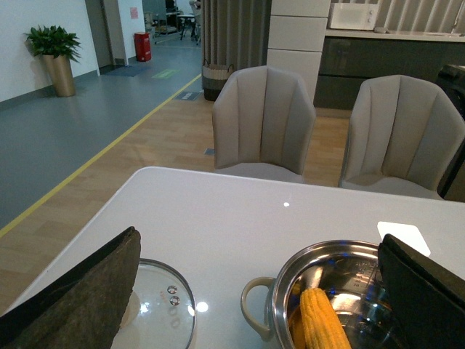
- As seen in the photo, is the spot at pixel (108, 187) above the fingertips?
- Yes.
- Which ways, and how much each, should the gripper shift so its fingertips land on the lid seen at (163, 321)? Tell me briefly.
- About 11.4cm to the left, 34.6cm down and 20.0cm forward.
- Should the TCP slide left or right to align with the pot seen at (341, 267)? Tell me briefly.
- Right for the pot seen at (341, 267).
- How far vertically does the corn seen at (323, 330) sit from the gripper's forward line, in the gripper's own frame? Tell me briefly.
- Target offset 24.1cm down.
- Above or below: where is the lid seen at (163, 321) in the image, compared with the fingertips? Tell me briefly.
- In the image, the lid seen at (163, 321) is below the fingertips.
